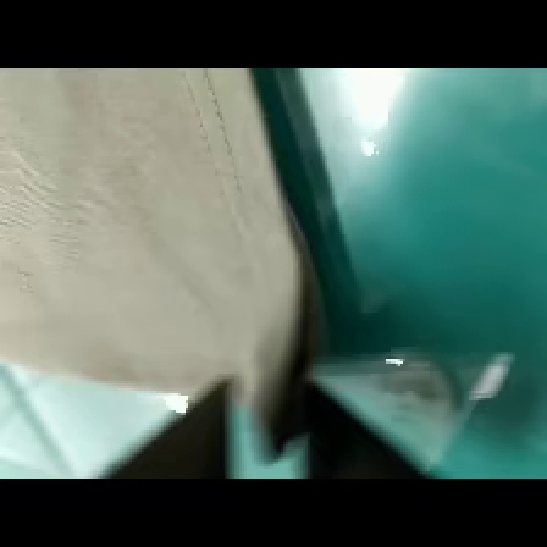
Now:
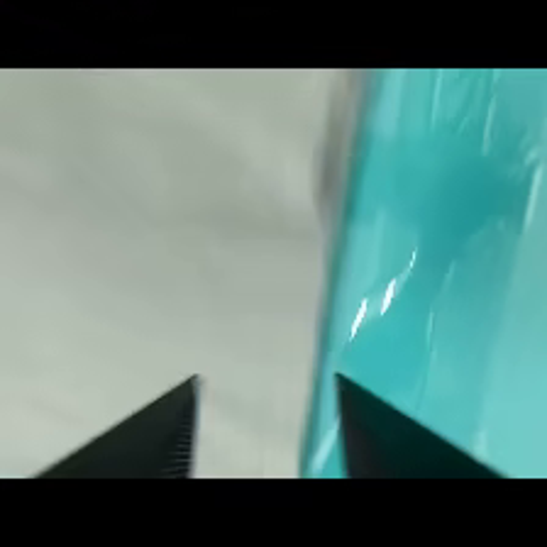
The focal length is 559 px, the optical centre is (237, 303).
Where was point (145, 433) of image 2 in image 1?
on the gripper
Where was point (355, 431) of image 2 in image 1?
on the gripper
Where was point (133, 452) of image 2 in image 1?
on the gripper
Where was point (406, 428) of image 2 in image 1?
on the gripper
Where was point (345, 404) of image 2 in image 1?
on the gripper
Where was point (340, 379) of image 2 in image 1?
on the gripper
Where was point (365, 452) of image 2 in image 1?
on the gripper
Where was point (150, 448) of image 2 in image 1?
on the gripper
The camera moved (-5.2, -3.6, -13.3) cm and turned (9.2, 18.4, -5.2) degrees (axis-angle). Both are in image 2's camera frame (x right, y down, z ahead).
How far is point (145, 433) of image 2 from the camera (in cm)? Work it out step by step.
Same point in image 1: it moves with the camera, so can't triangulate
Estimated depth ≈ 14.9 cm
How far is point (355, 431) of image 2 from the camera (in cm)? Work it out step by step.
Same point in image 1: it moves with the camera, so can't triangulate
Estimated depth ≈ 16.5 cm
